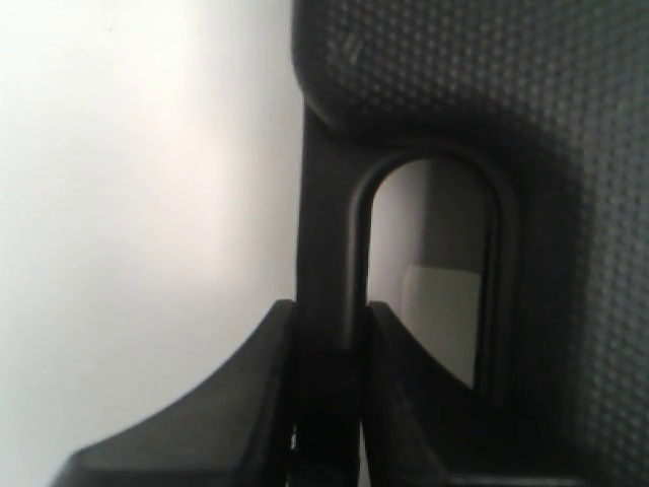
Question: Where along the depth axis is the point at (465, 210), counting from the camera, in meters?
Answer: 0.127m.

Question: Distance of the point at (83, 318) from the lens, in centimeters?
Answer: 15.1cm.

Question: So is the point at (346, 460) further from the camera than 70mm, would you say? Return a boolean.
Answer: True

